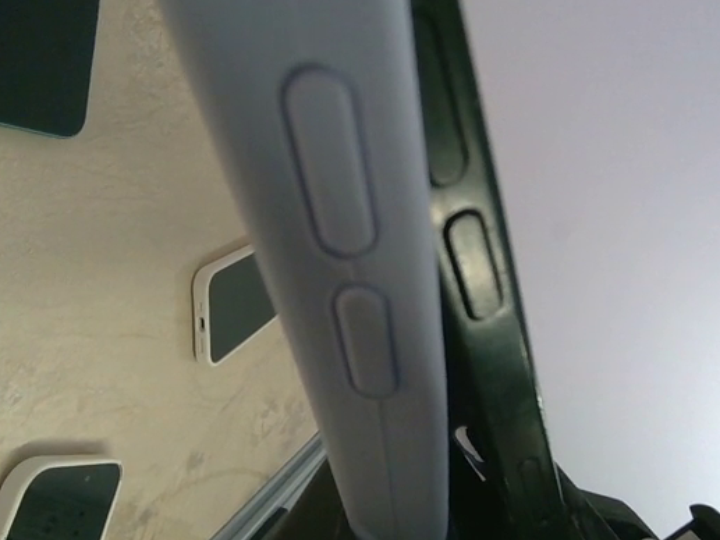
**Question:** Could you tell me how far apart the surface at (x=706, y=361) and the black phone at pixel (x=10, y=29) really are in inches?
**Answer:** 30.4 in

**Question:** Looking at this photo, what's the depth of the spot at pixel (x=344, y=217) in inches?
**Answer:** 1.8 in

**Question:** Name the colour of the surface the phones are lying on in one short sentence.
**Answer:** The surface is beige.

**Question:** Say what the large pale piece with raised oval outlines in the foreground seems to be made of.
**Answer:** Smooth plastic

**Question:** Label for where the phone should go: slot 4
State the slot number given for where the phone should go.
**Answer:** Slot 4

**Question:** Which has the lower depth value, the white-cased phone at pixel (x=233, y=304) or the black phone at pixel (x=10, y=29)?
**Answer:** the black phone

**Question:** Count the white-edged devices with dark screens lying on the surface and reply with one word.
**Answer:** Two

